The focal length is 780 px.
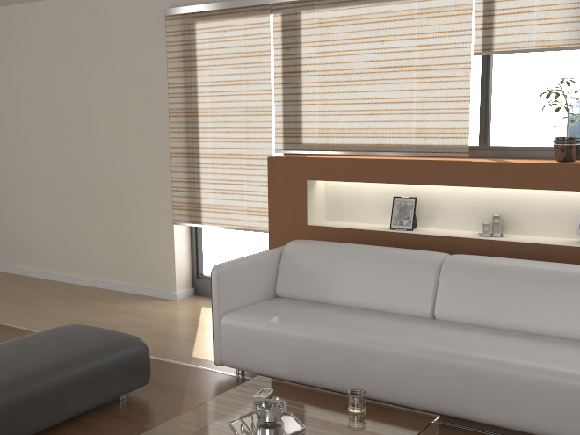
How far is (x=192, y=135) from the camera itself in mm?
6044

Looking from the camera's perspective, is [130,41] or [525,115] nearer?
[525,115]

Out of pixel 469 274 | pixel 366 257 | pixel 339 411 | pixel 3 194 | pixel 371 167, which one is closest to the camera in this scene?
pixel 339 411

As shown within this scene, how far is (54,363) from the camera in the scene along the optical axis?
3.73 meters

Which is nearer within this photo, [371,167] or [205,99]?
[371,167]

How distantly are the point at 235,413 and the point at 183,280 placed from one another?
3.31m

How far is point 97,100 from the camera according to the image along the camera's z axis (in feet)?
21.6

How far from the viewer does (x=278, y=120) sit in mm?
5598

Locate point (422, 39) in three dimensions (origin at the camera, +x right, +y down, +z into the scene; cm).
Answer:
(82, -111, 495)

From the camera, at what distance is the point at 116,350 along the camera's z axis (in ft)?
13.2

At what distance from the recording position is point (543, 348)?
3803 millimetres

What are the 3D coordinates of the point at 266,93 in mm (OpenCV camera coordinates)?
(-169, -886, 5623)

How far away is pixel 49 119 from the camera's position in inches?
273

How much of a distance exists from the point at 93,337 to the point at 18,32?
3.94 metres

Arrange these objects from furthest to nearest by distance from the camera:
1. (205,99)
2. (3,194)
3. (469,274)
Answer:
(3,194), (205,99), (469,274)

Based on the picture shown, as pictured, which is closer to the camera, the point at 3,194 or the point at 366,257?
the point at 366,257

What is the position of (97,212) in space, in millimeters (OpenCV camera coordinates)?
(-1689, -46, 6753)

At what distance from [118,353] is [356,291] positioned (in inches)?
57.0

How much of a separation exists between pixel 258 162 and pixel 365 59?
1105 millimetres

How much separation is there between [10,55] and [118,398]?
4.19 m

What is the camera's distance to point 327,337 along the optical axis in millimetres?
4084

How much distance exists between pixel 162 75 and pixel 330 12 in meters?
1.58

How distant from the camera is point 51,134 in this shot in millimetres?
6946
